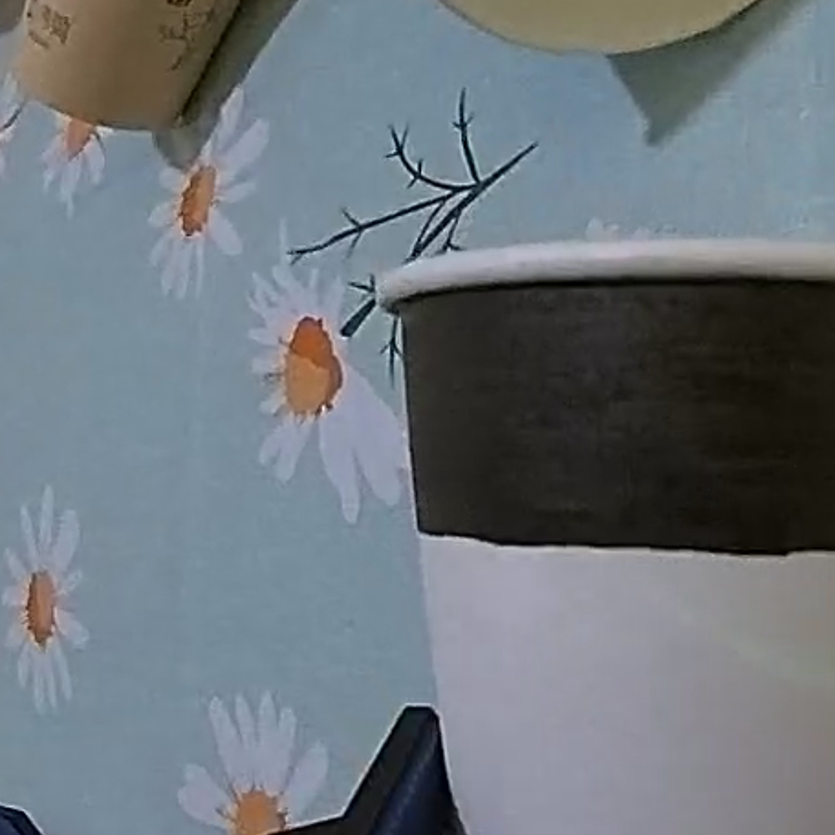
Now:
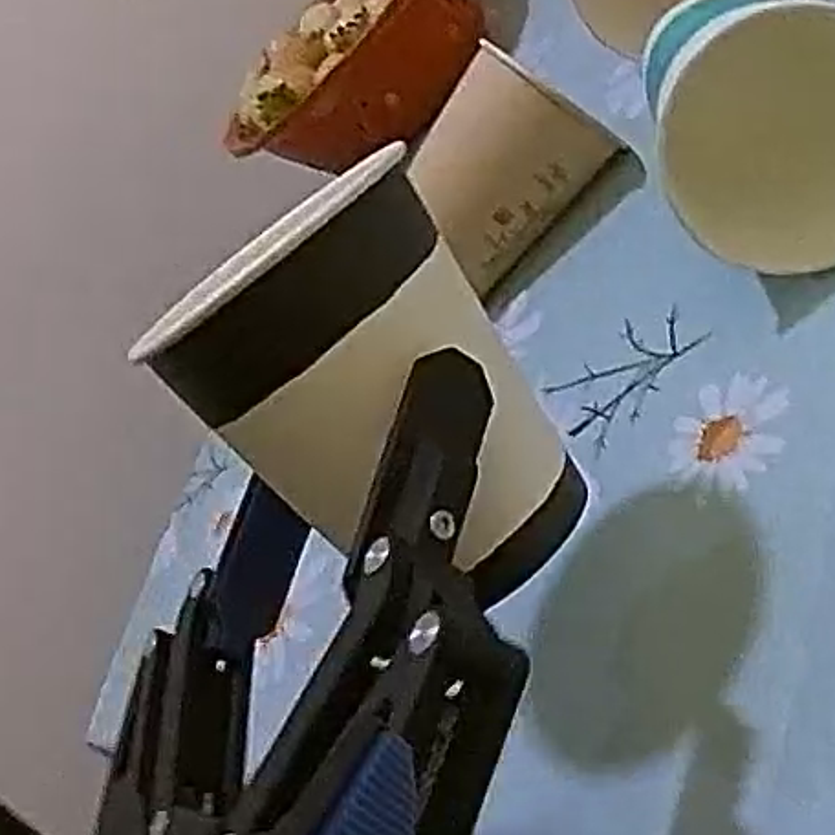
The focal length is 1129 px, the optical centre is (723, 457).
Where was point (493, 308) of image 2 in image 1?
[200, 132]
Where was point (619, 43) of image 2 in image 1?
out of view
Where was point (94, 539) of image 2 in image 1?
out of view
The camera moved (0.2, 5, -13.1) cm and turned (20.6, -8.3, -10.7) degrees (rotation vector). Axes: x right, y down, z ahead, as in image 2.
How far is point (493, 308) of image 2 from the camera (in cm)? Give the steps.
Same point in image 1: (200, 132)
Lens distortion: too large to triangulate
Depth by eye ≈ 42.6 cm
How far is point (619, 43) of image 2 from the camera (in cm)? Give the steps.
Same point in image 1: out of view, so can't triangulate
Depth by eye ≈ 42.3 cm
